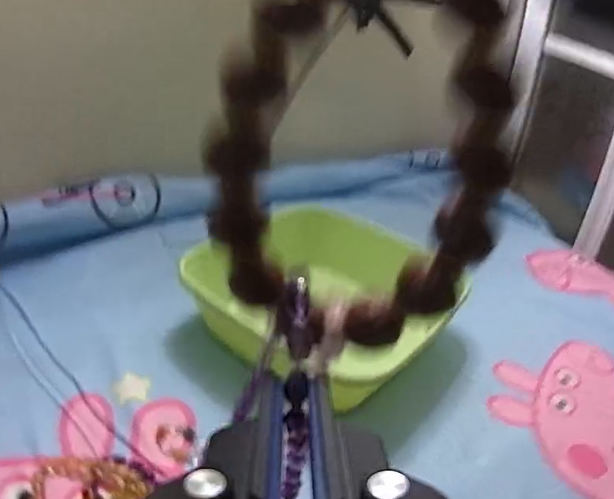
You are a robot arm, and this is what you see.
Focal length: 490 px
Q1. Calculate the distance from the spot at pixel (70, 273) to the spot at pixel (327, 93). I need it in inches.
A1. 14.1

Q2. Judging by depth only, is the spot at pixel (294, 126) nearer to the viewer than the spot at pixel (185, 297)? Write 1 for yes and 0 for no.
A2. 0

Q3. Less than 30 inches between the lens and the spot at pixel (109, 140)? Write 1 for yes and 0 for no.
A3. 1

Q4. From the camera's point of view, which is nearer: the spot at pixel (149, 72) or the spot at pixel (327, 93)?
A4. spot at pixel (149, 72)

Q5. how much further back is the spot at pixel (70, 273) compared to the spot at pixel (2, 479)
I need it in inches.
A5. 6.8

